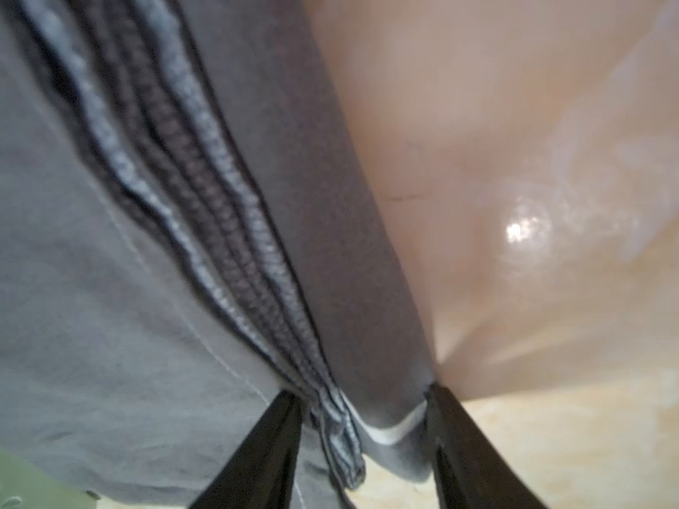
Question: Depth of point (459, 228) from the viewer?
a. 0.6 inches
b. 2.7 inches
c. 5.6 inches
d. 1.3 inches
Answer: b. 2.7 inches

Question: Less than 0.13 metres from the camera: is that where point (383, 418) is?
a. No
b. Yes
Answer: b. Yes

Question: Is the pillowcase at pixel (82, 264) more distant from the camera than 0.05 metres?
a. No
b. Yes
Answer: b. Yes

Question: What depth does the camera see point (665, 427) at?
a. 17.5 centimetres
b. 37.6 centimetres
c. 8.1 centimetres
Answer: c. 8.1 centimetres

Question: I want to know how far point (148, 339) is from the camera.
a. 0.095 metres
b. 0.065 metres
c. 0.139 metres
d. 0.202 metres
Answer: a. 0.095 metres

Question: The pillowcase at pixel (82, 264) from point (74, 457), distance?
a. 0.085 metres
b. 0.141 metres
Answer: b. 0.141 metres

